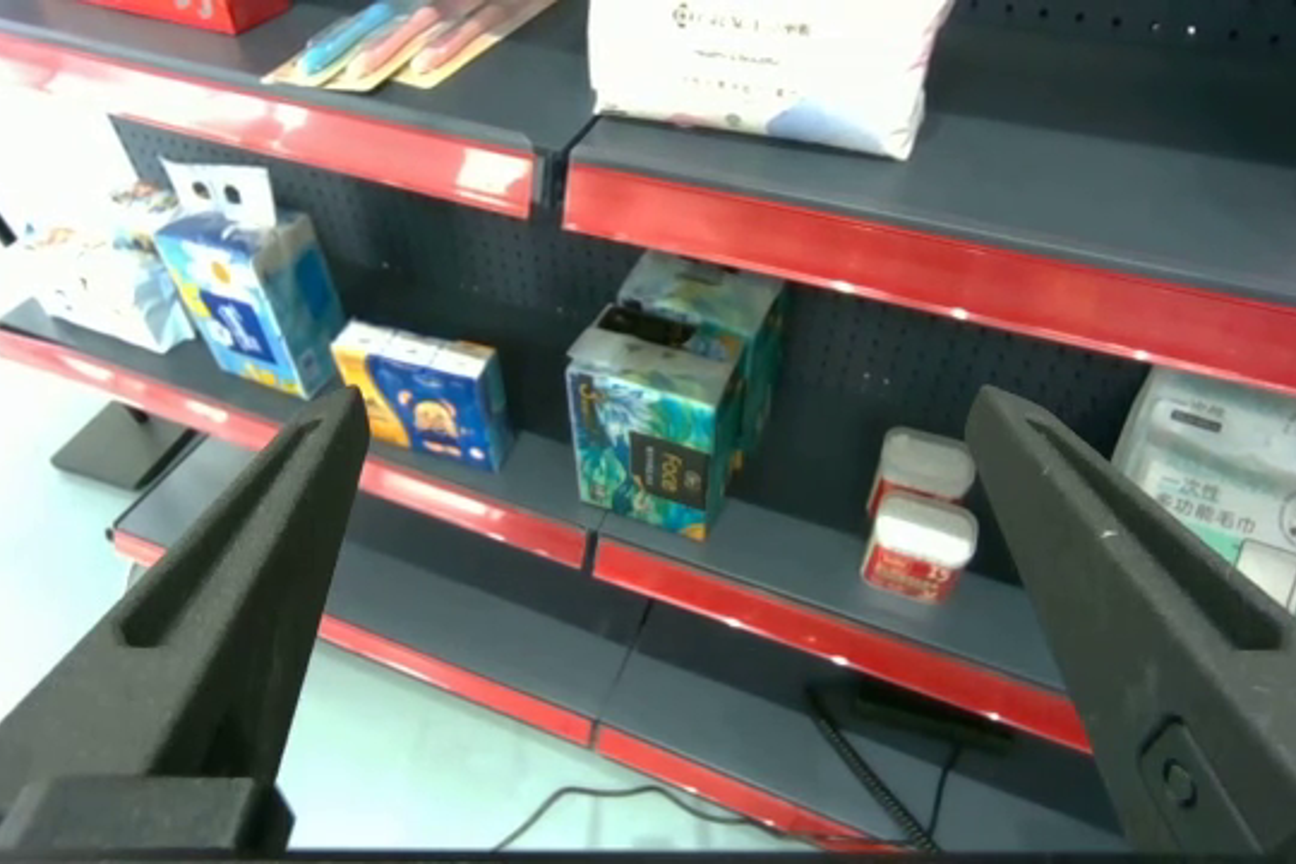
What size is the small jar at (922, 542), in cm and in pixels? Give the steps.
Real span ≈ 8.9 cm
Opposite edges: (907, 597), (934, 500)
Span in the image = sqrt((934 - 907)^2 + (597 - 500)^2) = 101 px
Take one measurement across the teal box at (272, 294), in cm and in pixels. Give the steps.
Real span ≈ 14.8 cm
Opposite edges: (200, 330), (325, 268)
Span in the image = sqrt((325 - 200)^2 + (330 - 268)^2) = 140 px
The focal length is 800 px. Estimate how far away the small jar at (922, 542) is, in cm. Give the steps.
Distance = focal length * real span / span in the image = 800 * 8.9 / 101 = 70.5 cm
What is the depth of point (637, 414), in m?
0.640
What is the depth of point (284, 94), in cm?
51.9
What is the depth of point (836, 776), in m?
0.938
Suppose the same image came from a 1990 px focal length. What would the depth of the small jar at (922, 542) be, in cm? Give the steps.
Distance = focal length * real span / span in the image = 1990 * 8.9 / 101 = 175.4 cm
